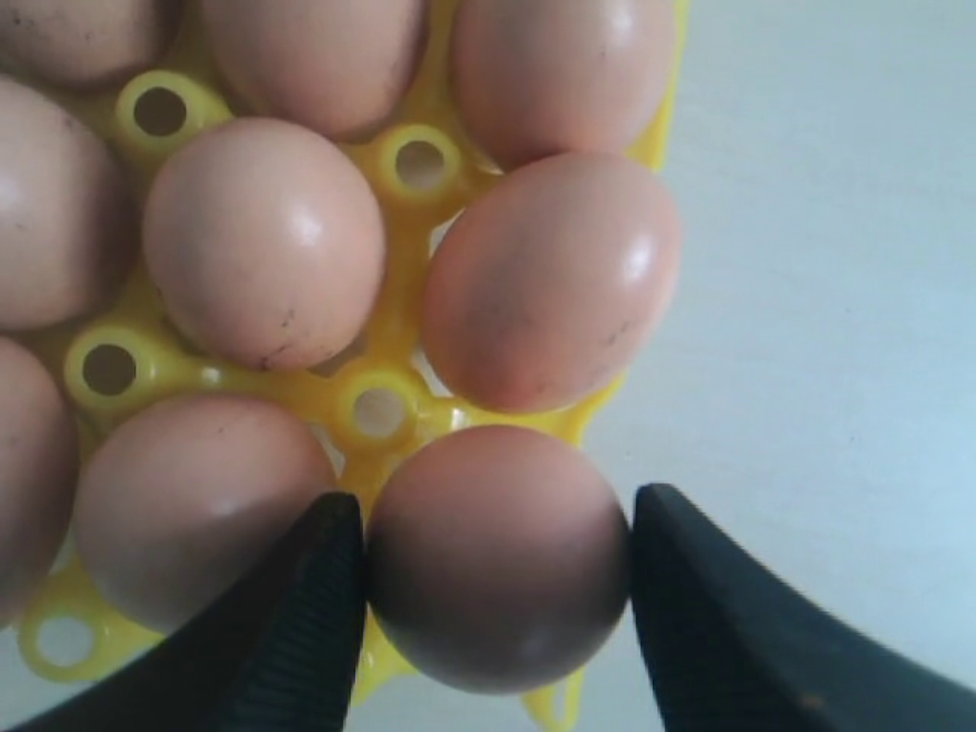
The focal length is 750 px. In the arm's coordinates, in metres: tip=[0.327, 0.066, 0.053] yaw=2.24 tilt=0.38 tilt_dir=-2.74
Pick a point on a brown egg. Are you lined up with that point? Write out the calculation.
Brown egg: pixel (554, 275)
Spot straight below the gripper: (495, 547)
Offset right in the picture ≈ 0.009 m
Offset up in the picture ≈ 0.044 m
Picture right, in the arm's axes = (cos(yaw), sin(yaw)) = (cos(2.24), sin(2.24)) = (-0.620, 0.784)
Picture up, in the arm's axes = (-sin(yaw), cos(yaw)) = (-0.784, -0.620)
Move = offset right × picture right + offset up × picture up = 0.009 × (-0.620, 0.784) + 0.044 × (-0.784, -0.620) = (-0.040, -0.020) m
Goal = tip + move = (0.327, 0.066) + (-0.040, -0.020) = (0.287, 0.046) m
Length of the move = √((-0.040)² + (-0.020)²) = 0.045 m
Lined up (within 0.02 m)? 0.045 ≥ 0.02, so no
